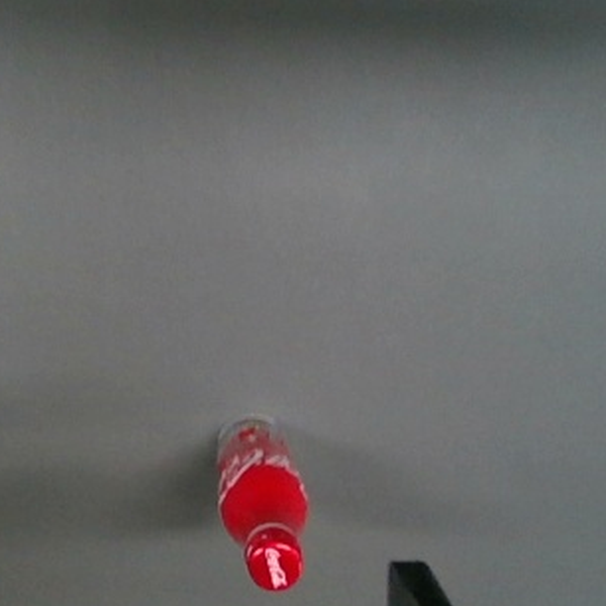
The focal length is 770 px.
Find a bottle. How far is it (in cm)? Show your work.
Position in the image: (262, 490)
Edge pixels: (221, 518), (304, 491)
Size in the image = √((304 - 221)² + (518 - 491)²) = 87 px
Physical size ≈ 4.6 cm
Depth = focal length × physical size / size in the image = 770 × 4.6 / 87 = 40.7 cm
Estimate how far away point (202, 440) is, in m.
0.54
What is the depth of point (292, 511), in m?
0.39
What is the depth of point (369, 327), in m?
0.53
